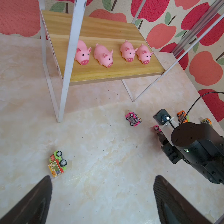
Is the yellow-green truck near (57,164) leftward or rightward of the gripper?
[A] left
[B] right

[A]

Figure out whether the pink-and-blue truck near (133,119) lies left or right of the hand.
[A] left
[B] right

[B]

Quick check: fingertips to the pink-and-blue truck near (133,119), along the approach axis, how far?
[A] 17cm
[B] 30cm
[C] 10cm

[B]

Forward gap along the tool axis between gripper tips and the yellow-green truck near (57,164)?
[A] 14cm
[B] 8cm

[A]

